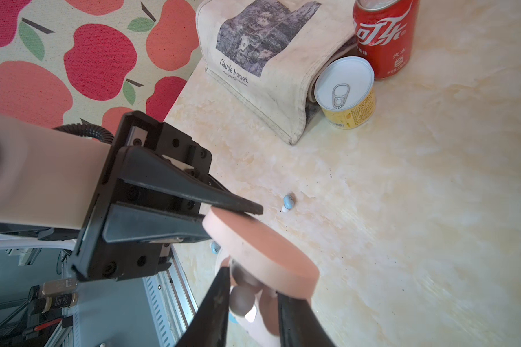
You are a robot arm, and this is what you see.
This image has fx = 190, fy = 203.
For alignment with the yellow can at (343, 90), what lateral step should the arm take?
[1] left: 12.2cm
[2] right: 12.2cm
[2] right: 12.2cm
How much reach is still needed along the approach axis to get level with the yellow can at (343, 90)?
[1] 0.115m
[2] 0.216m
[2] 0.216m
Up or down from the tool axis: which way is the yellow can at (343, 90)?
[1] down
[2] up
[2] up
